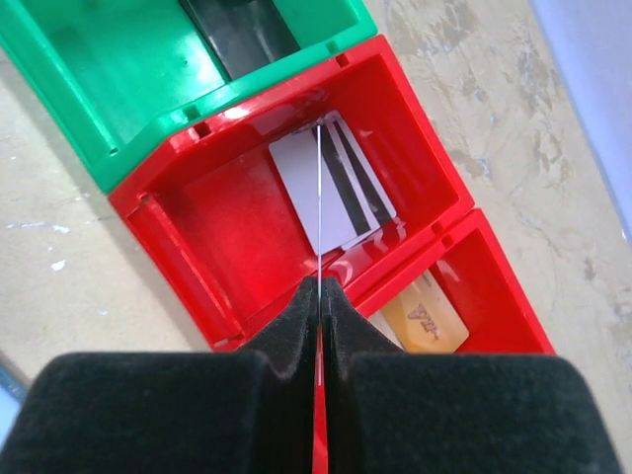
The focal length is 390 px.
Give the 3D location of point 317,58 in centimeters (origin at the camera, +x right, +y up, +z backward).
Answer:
(-0.3, 10.2, -21.5)

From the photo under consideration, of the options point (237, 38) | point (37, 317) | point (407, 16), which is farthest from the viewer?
point (407, 16)

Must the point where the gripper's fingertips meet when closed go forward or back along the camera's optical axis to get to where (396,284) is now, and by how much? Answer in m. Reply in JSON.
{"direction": "forward", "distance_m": 0.072}

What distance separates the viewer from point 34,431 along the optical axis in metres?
0.03

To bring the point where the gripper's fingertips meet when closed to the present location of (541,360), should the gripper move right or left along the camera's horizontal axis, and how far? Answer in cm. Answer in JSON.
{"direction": "right", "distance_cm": 2.1}

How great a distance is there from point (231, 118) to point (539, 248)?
0.31 metres

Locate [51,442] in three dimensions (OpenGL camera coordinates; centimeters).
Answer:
(-2.1, -1.6, -3.0)

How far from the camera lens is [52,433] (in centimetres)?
3.0

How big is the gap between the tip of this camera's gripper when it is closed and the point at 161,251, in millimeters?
111

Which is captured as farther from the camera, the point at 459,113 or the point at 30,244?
the point at 459,113

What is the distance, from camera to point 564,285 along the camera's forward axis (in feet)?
1.23

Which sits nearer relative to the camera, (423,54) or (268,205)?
(268,205)

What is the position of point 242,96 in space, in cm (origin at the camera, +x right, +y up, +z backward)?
(-4.1, 7.5, -19.7)

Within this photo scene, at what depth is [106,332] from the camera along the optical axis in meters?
0.24

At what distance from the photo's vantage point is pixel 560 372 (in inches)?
1.32

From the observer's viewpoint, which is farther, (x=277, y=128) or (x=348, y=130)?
(x=348, y=130)

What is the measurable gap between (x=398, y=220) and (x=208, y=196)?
0.454ft

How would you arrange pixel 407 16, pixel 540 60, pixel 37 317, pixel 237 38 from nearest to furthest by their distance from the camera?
pixel 37 317
pixel 237 38
pixel 407 16
pixel 540 60

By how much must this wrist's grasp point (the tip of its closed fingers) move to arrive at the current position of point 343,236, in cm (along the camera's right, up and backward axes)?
(1.6, 2.0, -13.6)

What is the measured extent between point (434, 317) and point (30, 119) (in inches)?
12.07

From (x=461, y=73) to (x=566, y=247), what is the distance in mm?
198

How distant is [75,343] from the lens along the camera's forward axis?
0.23 m

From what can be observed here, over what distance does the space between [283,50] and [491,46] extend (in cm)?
21.5

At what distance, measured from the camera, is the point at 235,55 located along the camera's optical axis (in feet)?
0.87

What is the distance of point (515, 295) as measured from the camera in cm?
25.2

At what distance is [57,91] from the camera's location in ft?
0.65

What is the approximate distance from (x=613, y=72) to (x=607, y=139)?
2.64 inches
